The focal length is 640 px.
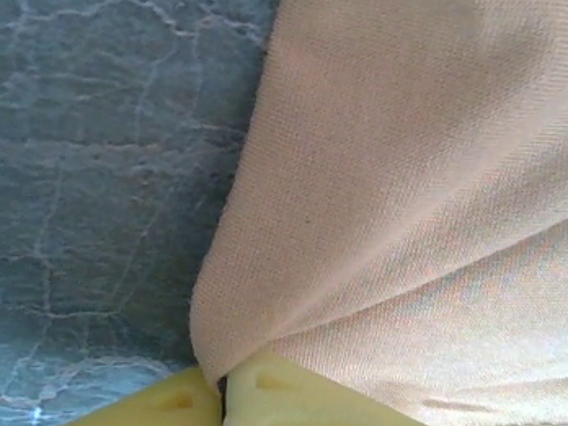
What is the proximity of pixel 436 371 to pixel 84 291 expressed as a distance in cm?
5.9

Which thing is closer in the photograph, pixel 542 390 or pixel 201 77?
pixel 201 77

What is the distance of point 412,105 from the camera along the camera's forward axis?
0.270 ft

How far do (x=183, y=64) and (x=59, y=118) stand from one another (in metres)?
0.017

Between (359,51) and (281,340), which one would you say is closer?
(359,51)

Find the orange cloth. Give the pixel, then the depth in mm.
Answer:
(518,82), 84 mm

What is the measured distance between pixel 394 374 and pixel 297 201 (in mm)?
40

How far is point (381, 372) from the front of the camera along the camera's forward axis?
108 millimetres

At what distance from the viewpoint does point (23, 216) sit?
0.082m

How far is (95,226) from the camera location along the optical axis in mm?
86

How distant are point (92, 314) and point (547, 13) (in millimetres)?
74

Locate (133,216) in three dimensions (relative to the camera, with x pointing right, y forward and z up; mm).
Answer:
(-21, 86, 0)

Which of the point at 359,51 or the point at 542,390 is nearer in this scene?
the point at 359,51

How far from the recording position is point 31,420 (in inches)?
4.14

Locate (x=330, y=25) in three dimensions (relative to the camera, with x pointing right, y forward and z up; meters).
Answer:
(0.006, 0.075, 0.022)

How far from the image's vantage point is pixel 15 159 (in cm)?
7.7

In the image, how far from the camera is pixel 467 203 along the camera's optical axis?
0.094 metres

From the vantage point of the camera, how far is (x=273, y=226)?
8.7 cm
